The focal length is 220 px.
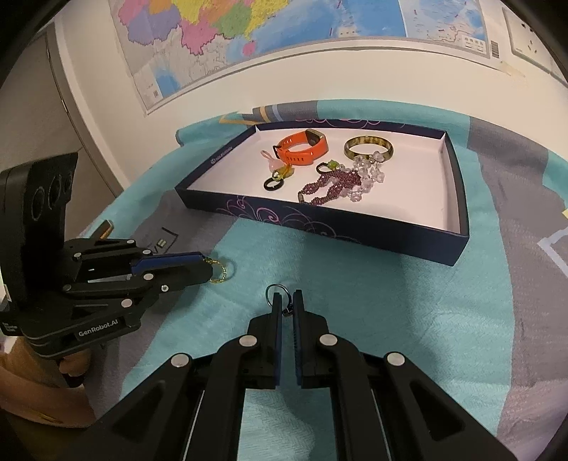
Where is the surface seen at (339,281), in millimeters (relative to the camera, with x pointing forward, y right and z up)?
(141, 36, -24)

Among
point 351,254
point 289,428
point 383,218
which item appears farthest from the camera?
point 351,254

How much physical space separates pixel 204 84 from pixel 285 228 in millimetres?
457

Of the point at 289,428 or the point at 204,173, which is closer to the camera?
the point at 289,428

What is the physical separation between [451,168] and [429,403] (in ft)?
0.704

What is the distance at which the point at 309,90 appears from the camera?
0.310 metres

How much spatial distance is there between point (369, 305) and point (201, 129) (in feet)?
1.794

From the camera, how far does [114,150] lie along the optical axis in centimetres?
90.0

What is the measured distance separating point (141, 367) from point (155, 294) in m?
0.075

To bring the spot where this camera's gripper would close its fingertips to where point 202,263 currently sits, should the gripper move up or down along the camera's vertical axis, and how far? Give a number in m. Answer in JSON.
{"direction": "up", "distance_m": 0.023}

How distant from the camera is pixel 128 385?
11.4 centimetres

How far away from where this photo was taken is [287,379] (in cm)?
10.7

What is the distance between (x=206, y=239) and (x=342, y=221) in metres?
0.134

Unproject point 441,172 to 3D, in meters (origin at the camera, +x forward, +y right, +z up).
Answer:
(0.185, 0.171, 0.080)

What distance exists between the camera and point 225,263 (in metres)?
0.179

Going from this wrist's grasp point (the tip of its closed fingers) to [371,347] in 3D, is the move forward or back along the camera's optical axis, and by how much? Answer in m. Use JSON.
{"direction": "back", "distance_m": 0.022}

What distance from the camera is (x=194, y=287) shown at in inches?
6.66

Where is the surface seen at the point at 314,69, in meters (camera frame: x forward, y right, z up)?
(0.276, 0.048, 0.297)

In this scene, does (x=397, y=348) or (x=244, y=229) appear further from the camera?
(x=244, y=229)

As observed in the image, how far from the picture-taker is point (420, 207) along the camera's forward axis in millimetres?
162

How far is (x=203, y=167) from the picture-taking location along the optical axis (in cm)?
26.7

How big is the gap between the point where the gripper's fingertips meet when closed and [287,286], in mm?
21

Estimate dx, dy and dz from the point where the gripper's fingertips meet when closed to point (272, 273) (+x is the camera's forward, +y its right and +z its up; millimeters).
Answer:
(30, -11, 15)

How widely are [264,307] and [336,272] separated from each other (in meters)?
0.055

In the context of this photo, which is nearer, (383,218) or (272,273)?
(383,218)

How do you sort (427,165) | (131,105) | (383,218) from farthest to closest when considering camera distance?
1. (131,105)
2. (427,165)
3. (383,218)

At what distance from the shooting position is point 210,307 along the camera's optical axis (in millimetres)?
153
